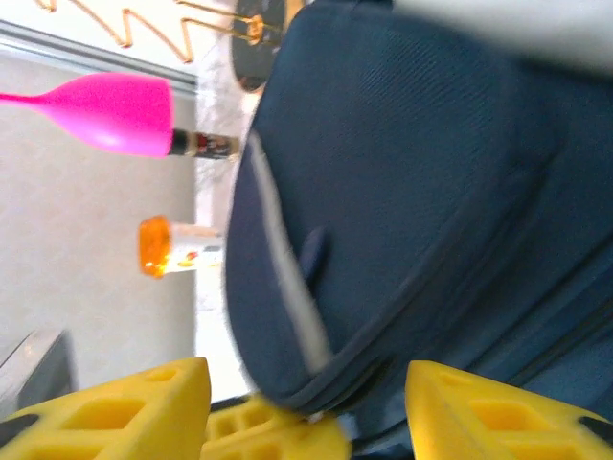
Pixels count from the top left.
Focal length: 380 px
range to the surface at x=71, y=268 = 0.639 meters
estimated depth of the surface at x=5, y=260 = 0.586 meters
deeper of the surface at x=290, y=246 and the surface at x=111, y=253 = the surface at x=111, y=253
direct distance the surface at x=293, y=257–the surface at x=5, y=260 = 0.635 meters
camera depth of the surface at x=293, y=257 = 0.157 meters
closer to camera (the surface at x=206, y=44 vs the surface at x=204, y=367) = the surface at x=204, y=367
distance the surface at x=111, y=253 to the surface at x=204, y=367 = 0.675 meters
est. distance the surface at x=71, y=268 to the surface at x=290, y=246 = 0.621 meters
